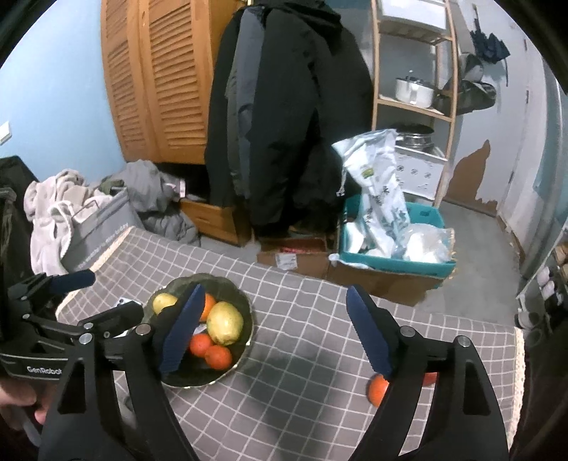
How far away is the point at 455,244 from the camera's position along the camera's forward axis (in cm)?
97.1

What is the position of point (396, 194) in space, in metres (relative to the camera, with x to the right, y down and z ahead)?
(0.379, -0.108, 0.602)

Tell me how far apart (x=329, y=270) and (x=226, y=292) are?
1.613 feet

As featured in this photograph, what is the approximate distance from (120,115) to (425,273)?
57.99 inches

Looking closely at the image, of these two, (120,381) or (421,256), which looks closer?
(120,381)

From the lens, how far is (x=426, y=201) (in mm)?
672

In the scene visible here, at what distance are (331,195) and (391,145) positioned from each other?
0.242m

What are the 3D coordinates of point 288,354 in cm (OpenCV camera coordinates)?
(2.2, 20.7, 31.9)

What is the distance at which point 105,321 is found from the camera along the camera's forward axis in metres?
0.098

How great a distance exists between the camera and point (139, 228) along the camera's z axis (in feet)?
1.958

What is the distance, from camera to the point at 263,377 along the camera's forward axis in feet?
0.945

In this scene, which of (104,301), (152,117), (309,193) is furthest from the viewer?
(152,117)

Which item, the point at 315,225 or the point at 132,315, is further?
the point at 315,225

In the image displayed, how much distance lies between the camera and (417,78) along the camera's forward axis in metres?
0.503

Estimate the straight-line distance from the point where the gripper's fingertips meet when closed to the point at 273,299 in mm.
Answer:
306

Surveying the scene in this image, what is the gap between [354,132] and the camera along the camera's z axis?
568 mm

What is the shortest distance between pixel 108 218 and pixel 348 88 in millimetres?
837

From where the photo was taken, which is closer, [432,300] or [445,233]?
[445,233]

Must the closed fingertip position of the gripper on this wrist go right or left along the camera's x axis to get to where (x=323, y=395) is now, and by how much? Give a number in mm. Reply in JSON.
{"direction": "right", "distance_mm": 78}

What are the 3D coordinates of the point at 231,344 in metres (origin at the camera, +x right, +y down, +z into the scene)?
(-0.073, 0.195, 0.329)

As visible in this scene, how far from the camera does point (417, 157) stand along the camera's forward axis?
0.586 m

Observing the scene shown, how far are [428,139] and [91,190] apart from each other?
1.287 m

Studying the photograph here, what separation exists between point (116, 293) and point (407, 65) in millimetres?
1327

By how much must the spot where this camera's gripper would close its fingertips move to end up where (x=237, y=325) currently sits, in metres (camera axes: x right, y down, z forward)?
(-0.063, 0.122, 0.206)

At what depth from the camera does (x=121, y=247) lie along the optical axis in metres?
0.546

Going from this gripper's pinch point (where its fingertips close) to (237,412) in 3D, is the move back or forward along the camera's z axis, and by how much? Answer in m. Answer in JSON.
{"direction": "forward", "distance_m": 0.108}

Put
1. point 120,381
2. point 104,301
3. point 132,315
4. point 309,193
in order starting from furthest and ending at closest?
1. point 309,193
2. point 104,301
3. point 120,381
4. point 132,315
